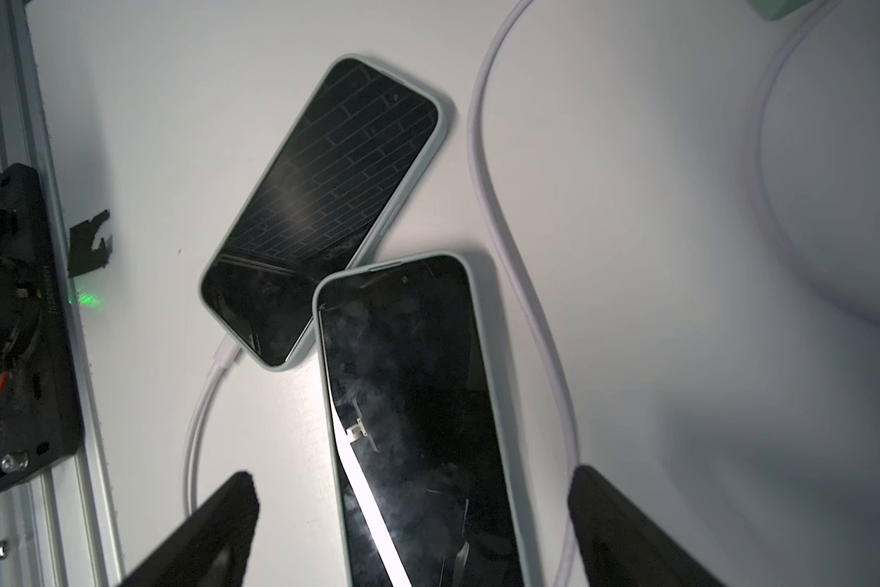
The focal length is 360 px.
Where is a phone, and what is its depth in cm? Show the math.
Location: (364, 139)
Edge pixels: (237, 337), (404, 76)
Apparent size = sqrt((404 - 237)^2 + (337 - 76)^2) = 310 px
Physical size ≈ 15.3 cm
Depth = focal length * physical size / apparent size = 360 * 15.3 / 310 = 17.8 cm
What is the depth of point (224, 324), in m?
0.192
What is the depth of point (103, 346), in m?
0.226
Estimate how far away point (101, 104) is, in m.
0.262
